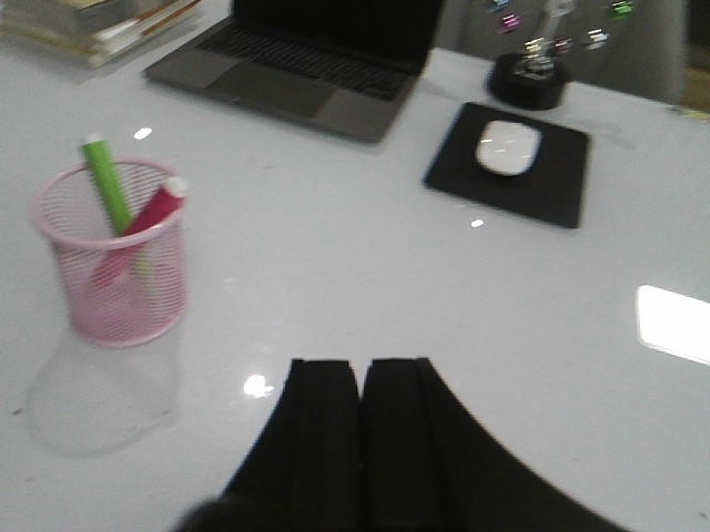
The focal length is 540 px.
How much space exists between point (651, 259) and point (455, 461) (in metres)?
0.52

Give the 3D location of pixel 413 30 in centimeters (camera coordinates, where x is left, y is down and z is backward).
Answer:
(-8.3, -29.9, -73.8)

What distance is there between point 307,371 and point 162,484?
256 mm

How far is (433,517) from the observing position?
3.05 inches

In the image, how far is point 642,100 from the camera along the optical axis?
30.81 inches

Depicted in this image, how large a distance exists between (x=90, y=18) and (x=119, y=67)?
0.06 meters

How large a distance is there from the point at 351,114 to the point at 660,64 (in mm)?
497

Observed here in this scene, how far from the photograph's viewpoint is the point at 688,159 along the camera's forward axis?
0.68 meters

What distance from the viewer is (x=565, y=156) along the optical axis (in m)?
0.64

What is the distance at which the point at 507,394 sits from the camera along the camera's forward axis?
15.46 inches

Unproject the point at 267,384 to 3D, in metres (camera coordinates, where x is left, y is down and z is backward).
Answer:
(0.058, 0.090, -0.376)

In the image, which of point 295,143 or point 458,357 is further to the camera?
point 295,143

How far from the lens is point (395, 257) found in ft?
1.59

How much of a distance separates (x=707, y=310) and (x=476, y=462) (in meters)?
0.49

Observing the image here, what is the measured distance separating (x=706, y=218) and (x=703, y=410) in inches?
10.49

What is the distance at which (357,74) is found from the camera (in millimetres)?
718

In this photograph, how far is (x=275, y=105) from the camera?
63.9cm

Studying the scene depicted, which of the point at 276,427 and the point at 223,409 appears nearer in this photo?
the point at 276,427

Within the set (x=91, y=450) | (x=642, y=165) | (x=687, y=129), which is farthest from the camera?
(x=687, y=129)

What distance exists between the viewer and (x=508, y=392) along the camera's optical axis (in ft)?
1.29

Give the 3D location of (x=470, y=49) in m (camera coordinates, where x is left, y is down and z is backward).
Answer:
(-0.205, -0.350, -0.943)

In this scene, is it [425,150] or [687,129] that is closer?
[425,150]

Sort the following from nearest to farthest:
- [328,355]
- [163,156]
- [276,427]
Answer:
[276,427] → [328,355] → [163,156]
